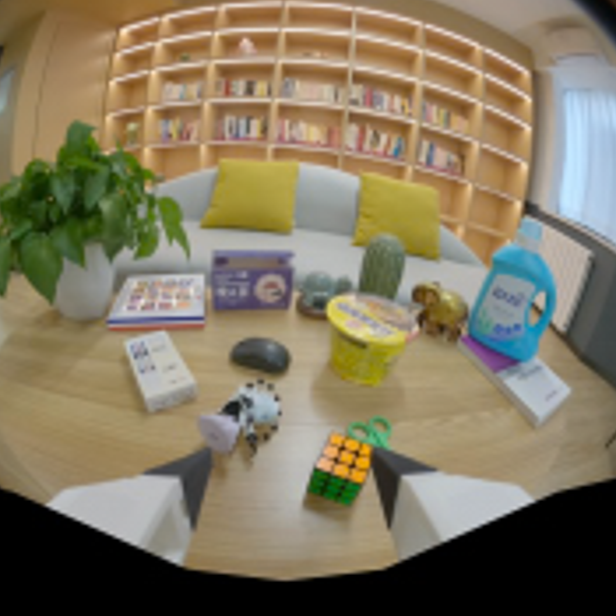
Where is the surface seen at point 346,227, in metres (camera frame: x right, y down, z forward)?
(0.185, -0.378, 1.402)

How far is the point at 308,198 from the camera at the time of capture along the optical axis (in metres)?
1.376

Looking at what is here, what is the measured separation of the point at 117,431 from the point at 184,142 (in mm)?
2531

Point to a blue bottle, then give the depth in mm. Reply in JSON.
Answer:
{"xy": [512, 300], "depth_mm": 502}

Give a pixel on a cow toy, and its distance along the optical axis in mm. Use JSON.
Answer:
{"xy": [251, 413], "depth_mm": 342}

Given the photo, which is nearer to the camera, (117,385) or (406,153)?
(117,385)

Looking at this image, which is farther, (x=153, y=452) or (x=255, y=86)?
(x=255, y=86)

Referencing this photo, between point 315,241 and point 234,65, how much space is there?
1892 mm

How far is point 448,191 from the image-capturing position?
240.1cm

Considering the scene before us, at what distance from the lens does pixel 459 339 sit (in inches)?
23.02

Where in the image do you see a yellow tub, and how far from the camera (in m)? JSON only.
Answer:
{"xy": [371, 339], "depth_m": 0.404}

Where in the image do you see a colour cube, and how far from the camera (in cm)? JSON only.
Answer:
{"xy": [339, 469], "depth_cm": 27.0}

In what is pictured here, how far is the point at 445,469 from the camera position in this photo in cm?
32.9

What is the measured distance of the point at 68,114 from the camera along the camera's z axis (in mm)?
1383

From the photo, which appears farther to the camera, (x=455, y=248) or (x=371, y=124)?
(x=371, y=124)

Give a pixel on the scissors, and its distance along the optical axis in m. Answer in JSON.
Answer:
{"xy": [371, 431], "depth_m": 0.378}

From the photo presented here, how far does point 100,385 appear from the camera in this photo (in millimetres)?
372

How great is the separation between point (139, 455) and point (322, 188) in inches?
52.81

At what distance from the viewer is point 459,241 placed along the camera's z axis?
135.0 cm

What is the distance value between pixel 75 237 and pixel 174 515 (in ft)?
1.440

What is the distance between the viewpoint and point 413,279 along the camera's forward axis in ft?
3.405

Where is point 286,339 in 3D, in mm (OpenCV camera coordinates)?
(-37, 57, 548)

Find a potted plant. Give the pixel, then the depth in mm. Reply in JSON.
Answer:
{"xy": [68, 227], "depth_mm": 347}
